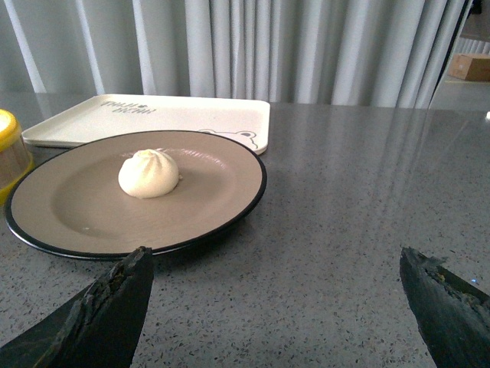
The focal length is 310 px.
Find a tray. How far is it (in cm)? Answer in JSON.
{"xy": [192, 115], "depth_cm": 60.6}
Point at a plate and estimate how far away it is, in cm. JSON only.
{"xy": [215, 185], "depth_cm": 31.4}
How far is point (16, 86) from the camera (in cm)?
75.5
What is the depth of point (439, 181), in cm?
39.3
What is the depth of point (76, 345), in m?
0.063
